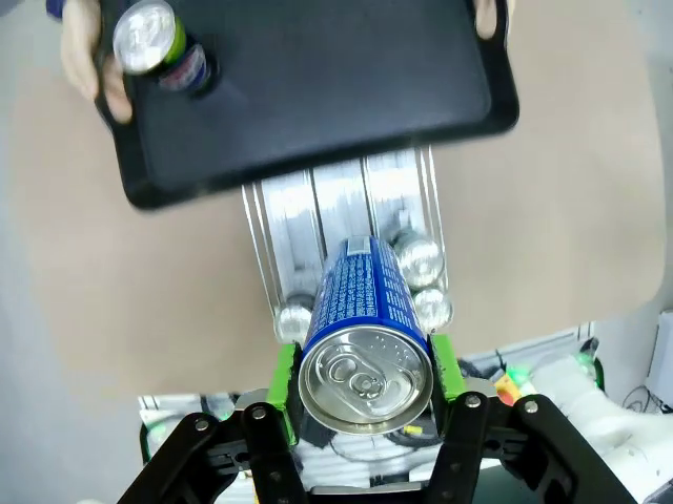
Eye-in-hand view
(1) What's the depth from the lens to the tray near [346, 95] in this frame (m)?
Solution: About 0.339 m
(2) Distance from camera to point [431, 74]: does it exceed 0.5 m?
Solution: No
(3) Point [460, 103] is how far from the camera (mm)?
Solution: About 337 mm
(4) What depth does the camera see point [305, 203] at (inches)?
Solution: About 20.3 in
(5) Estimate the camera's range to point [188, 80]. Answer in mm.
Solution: About 283 mm
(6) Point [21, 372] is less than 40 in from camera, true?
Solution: No
